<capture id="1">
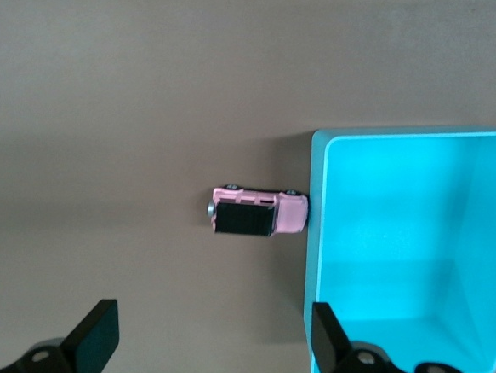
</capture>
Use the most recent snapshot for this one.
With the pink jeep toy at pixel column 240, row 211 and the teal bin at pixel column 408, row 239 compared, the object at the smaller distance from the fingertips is the pink jeep toy.
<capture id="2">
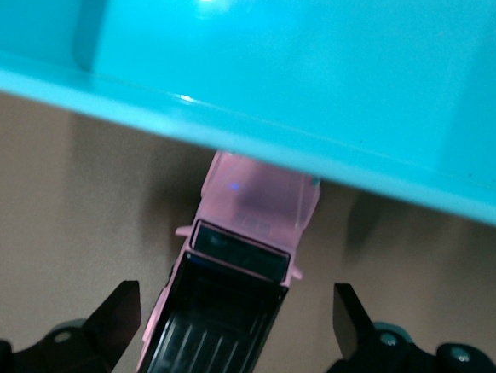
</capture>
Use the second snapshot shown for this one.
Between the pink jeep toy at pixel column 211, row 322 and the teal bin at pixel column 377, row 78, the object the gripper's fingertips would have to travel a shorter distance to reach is the pink jeep toy.
